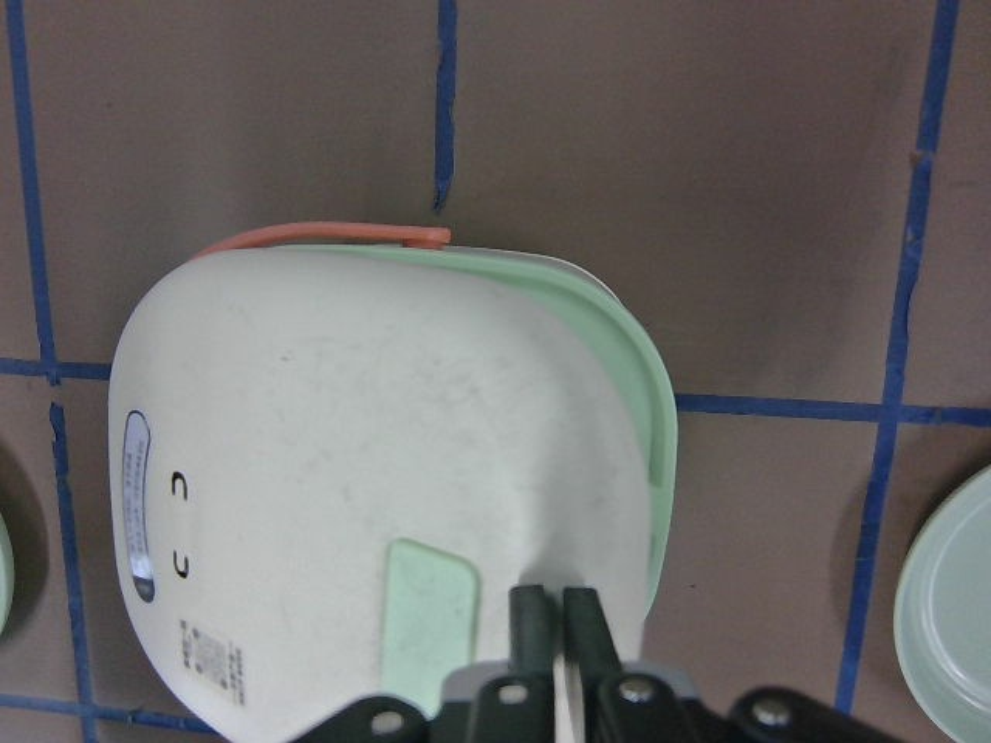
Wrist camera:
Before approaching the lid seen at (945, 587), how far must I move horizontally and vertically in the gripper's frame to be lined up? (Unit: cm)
Shift 25.3 cm right and 9.5 cm down.
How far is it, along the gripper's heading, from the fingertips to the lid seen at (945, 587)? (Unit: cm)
About 25.6 cm.
